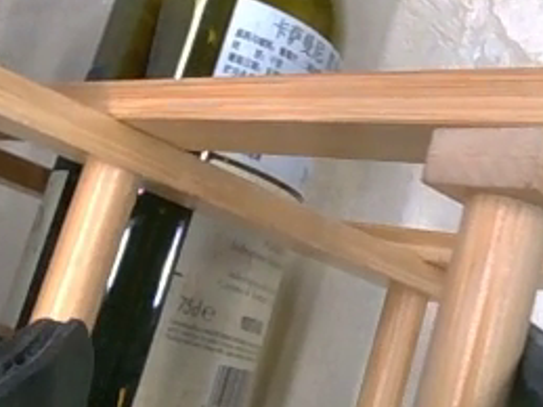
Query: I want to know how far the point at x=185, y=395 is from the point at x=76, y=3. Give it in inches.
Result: 7.7 inches
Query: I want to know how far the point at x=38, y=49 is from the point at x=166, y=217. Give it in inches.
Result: 6.3 inches
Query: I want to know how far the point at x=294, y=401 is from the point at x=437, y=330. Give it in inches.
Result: 8.9 inches
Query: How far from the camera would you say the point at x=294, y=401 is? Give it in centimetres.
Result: 34.3 centimetres
